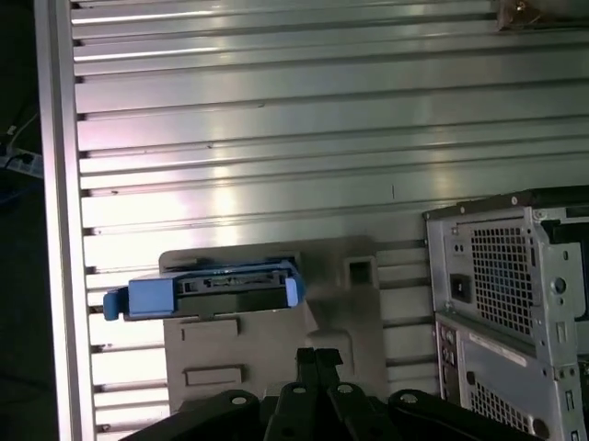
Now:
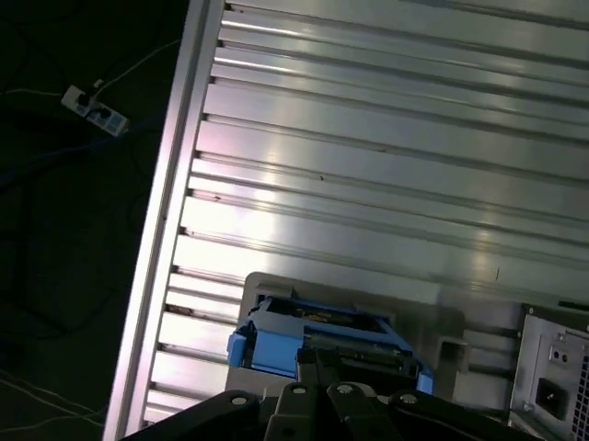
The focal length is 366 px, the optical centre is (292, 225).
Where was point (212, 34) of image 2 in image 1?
[65, 35]
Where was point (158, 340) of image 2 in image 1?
[91, 343]
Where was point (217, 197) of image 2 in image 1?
[114, 191]
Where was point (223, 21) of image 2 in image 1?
[73, 20]
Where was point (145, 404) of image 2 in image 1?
[94, 409]
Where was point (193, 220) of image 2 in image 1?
[95, 219]
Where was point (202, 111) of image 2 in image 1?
[76, 112]
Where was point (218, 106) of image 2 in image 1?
[92, 103]
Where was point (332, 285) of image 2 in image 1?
[244, 244]
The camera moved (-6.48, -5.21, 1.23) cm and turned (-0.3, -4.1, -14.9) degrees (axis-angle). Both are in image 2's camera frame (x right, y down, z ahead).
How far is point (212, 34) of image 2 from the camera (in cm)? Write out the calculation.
In image 1: (65, 35)
Lens distortion: small
Without the rotation = (65, 35) rotated by (0.3, 4.1, 14.9) degrees = (153, -8)
Parallax in x = 153 - 212 = -59 px
Pixels from centre = 153 - 292 = -139 px
Depth = (focal length × move right - pixels from centre × move ahead) / parallax = (366 × (-6.48) - (-139) × 1.23) / (-59) = (-2371.68 - (-170.97)) / (-59) = -2200.71 / (-59) = 37.3 cm
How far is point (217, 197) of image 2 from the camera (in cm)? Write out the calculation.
In image 1: (114, 191)
Lens distortion: small
Without the rotation = (114, 191) rotated by (0.3, 4.1, 14.9) degrees = (159, 150)
Parallax in x = 159 - 217 = -58 px
Pixels from centre = 159 - 292 = -133 px
Depth = (focal length × move right - pixels from centre × move ahead) / parallax = (366 × (-6.48) - (-133) × 1.23) / (-58) = (-2371.68 - (-163.59)) / (-58) = -2208.09 / (-58) = 38.1 cm
